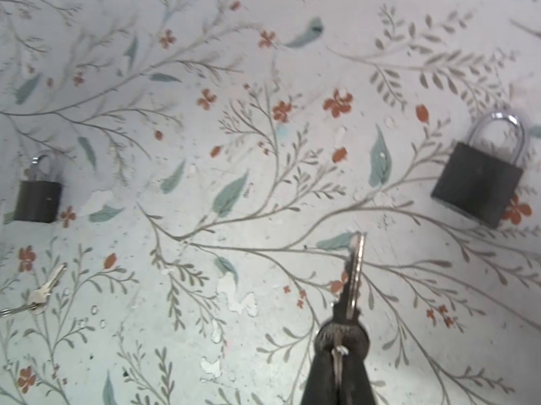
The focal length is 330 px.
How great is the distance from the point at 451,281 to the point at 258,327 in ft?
0.347

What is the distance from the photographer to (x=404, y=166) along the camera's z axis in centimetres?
16.1

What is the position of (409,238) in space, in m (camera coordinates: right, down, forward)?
(0.070, 0.017, 0.155)

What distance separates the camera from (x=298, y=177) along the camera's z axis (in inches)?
7.46

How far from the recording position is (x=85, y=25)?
0.302m

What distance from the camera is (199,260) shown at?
0.213 meters

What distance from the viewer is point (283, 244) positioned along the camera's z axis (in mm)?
188

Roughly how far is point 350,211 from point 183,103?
0.457 ft

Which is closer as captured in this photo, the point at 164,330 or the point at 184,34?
the point at 164,330

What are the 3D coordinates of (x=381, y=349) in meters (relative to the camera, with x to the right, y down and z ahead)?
(0.055, 0.067, 0.155)

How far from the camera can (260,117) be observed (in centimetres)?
20.8

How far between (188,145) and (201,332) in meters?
0.110

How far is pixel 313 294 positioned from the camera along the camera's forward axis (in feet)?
0.577

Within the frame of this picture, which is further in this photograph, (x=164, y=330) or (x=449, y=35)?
(x=164, y=330)

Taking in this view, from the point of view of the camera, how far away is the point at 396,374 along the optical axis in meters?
0.150

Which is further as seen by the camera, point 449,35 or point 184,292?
point 184,292

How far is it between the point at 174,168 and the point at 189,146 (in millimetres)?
17

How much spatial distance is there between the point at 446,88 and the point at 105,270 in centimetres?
24.0

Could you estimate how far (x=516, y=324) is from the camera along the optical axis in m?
0.128

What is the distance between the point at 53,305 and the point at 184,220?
116 millimetres

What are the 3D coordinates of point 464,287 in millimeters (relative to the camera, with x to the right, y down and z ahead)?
(91, 38, 140)

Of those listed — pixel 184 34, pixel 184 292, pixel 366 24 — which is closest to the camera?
pixel 366 24

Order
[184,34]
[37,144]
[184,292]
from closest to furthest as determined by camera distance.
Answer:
[184,292] → [184,34] → [37,144]
